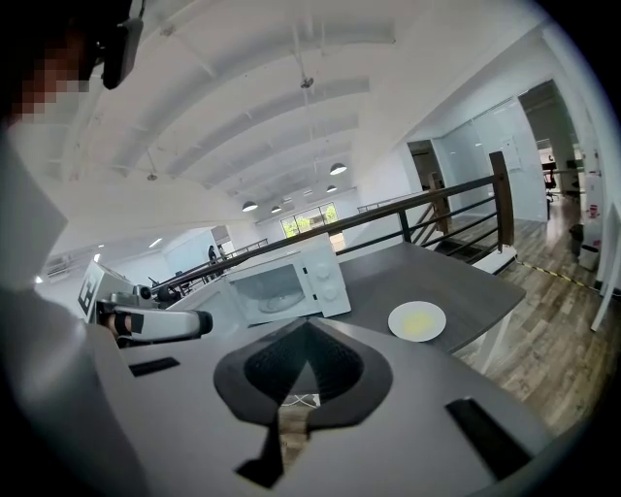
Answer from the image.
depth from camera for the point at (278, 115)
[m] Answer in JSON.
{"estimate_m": 2.84}
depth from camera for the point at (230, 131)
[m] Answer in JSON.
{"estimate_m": 2.83}
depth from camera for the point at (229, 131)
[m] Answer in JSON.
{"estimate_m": 2.82}
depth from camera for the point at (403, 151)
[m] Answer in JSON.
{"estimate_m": 3.09}
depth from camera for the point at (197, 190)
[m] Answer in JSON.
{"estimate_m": 4.21}
